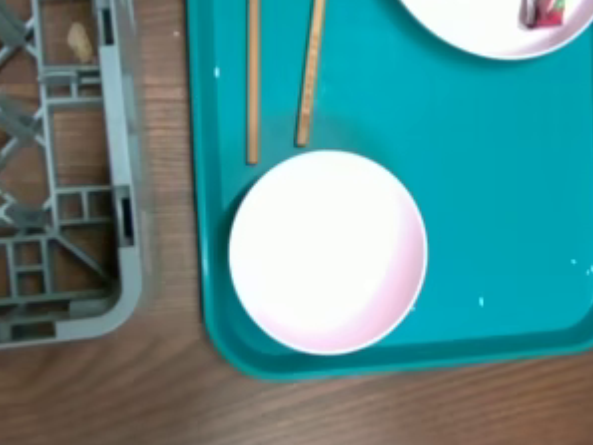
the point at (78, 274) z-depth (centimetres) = 39
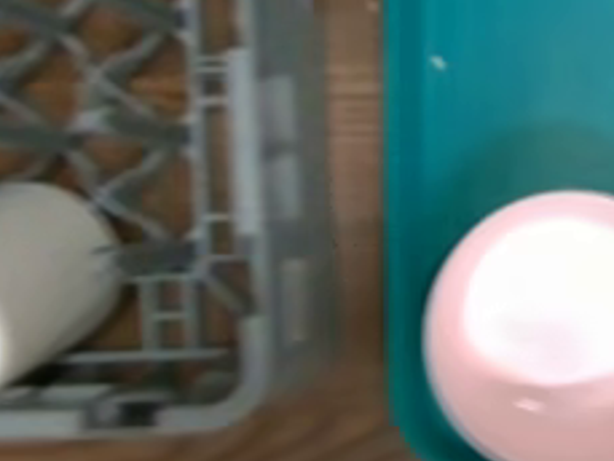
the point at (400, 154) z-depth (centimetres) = 39
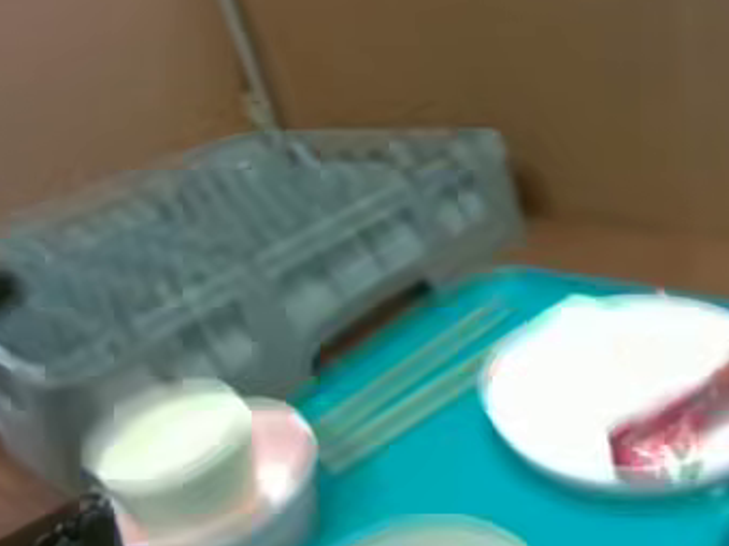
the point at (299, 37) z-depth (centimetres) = 93
